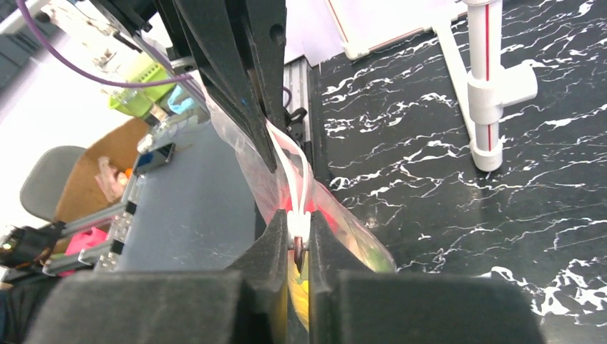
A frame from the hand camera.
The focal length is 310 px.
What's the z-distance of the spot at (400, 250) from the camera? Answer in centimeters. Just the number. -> 43.2
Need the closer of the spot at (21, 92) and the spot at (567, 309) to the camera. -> spot at (567, 309)
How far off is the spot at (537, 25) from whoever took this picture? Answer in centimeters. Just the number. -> 53.0
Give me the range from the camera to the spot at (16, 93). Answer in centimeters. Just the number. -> 199.1
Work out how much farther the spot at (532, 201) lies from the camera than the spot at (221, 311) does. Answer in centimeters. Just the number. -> 35.6
